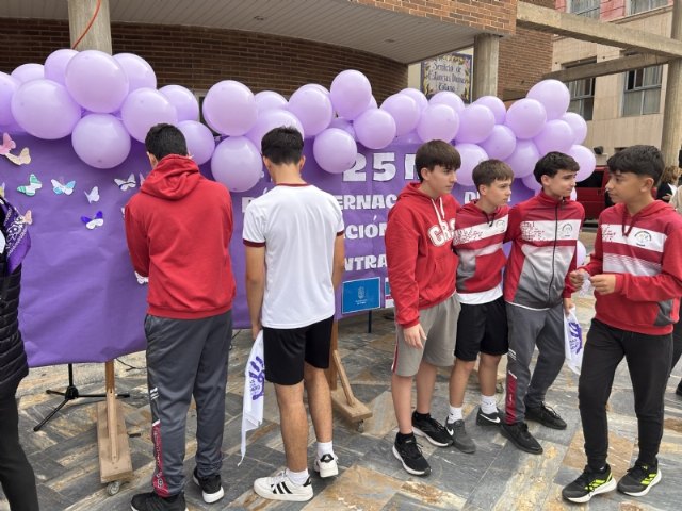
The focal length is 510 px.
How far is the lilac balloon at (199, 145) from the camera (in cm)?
283.0
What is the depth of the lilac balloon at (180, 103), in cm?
284.3
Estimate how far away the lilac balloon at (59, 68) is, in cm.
264.5
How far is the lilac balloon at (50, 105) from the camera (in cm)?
242.2
